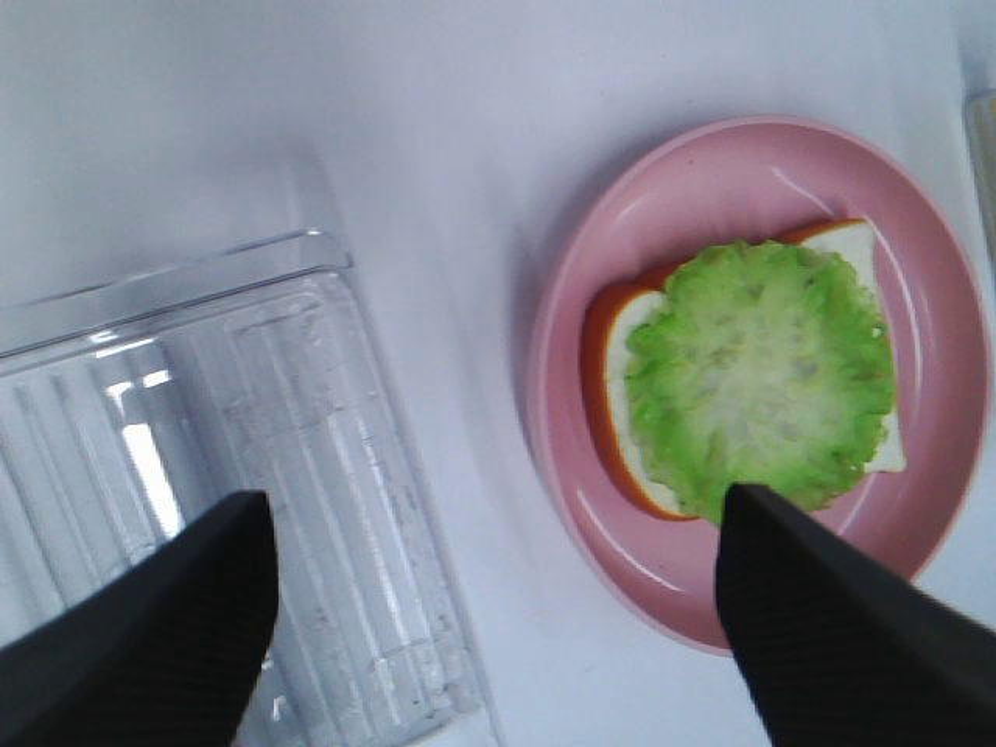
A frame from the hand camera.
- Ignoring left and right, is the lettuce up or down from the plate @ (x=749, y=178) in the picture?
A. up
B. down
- B. down
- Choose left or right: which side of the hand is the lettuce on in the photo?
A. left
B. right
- B. right
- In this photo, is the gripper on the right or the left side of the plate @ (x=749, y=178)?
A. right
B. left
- B. left
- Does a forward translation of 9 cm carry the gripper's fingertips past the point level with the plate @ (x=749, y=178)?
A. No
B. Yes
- A. No
